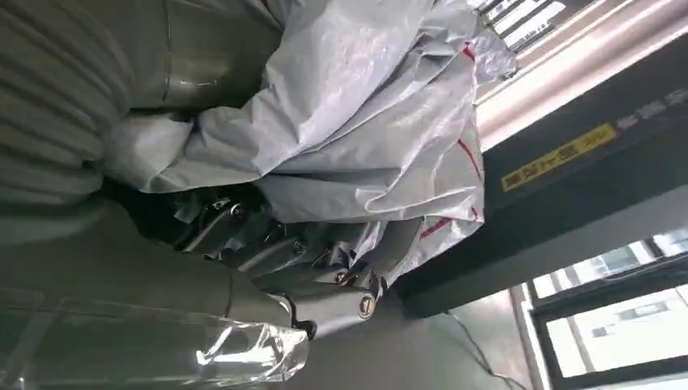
**Question:** What's the z-distance of the spot at pixel (426,341) from the camera? [metres] Return JSON.
**Answer:** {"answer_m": 0.327}

**Question:** What's the z-distance of the spot at pixel (660,205) from the camera? [metres] Return JSON.
**Answer:** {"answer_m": 0.229}

**Question:** If you stretched a string from the spot at pixel (426,341) straight to the spot at pixel (660,205), how long would it be? [metres] Return JSON.
**Answer:** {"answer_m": 0.209}

